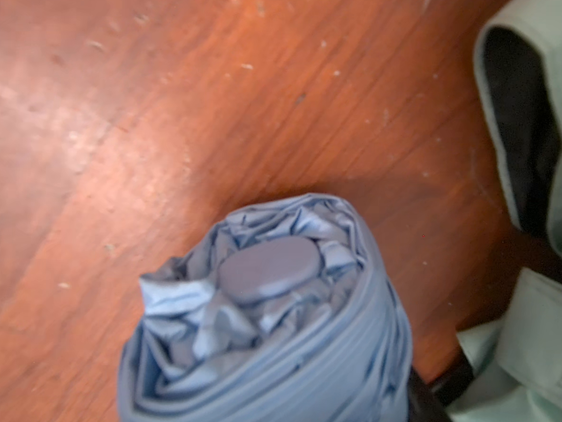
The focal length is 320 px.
What depth would a depth sensor at the camera report for the spot at pixel (48, 389)? Give it in centimeters.

11.1cm.

How far is the spot at pixel (546, 371) from where the picture was taken? Give it in centimeters.

8.5cm.

Say the depth of the spot at pixel (397, 222). Give it in centimeters.

9.4cm.

The spot at pixel (397, 222) and the spot at pixel (48, 389): distance? Give it in centimeters.

12.1cm.

Is the separation between the spot at pixel (196, 234) and the camera under 15cm? (Y/N)

Y.

What's the spatial distance between the spot at pixel (489, 321) and the spot at pixel (196, 234)? Give it in centimeters.

10.7cm.

